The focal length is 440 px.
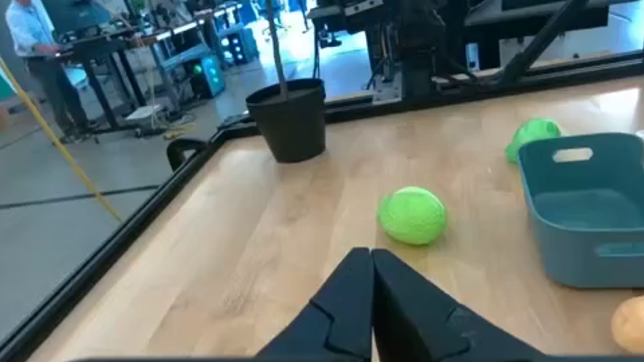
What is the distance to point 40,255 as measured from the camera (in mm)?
2574

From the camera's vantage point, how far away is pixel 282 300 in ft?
1.235

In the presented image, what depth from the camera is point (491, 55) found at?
110.9cm

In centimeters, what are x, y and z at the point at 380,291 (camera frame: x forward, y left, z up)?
(8.4, -1.1, -2.2)

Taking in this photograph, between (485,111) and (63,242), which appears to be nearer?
(485,111)

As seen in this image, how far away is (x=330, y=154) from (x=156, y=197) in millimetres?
256

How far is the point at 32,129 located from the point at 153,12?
2.400 meters

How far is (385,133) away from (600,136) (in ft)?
1.115

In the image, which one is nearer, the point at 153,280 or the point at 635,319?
the point at 635,319

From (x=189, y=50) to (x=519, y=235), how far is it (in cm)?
507.6

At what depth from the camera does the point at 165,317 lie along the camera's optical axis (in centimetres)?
39.2

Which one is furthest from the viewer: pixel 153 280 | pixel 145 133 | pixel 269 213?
pixel 145 133

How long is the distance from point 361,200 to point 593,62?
519 mm

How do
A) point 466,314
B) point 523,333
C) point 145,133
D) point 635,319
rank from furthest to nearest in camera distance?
point 145,133
point 523,333
point 635,319
point 466,314

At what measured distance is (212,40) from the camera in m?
5.371

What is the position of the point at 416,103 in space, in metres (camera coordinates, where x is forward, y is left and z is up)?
(0.745, -0.162, 0.132)

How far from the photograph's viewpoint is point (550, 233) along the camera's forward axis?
0.969ft

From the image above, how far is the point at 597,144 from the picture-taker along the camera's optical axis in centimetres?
38.4

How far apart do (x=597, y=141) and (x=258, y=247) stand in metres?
0.345

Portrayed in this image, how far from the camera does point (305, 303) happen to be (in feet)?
1.201

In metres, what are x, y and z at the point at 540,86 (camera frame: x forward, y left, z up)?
(0.703, -0.357, 0.155)

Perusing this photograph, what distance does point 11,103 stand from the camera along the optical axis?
575.3 centimetres

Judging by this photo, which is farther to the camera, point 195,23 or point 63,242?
point 195,23
